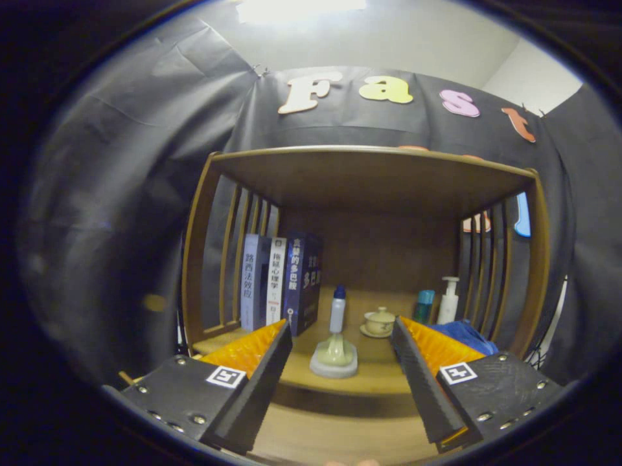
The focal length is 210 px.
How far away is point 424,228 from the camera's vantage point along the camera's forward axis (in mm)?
542

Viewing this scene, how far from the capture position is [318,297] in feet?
1.837

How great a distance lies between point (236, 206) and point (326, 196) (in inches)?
8.28

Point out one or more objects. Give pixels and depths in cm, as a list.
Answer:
- small bottle [337, 311]: 46.2 cm
- lidded cup [380, 320]: 42.0 cm
- countertop [347, 384]: 23.1 cm
- wooden cabinet [371, 169]: 33.9 cm

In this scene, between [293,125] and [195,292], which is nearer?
[195,292]

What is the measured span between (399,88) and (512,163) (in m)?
0.661

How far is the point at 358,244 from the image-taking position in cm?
57.9

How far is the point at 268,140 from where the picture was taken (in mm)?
810

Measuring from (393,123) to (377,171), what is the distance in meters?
0.560

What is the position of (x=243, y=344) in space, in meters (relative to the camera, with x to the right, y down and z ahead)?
(-0.042, 0.073, 0.103)

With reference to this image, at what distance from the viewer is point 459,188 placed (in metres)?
0.326

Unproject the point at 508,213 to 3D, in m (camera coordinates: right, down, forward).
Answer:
(0.376, -0.050, 0.274)

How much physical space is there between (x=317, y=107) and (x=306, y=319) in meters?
0.945

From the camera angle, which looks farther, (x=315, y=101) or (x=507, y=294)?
(x=315, y=101)

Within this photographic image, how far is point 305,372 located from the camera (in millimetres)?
268

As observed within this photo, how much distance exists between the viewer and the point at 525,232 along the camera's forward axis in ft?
1.617

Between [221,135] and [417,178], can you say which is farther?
[221,135]

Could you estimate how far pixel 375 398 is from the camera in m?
0.191
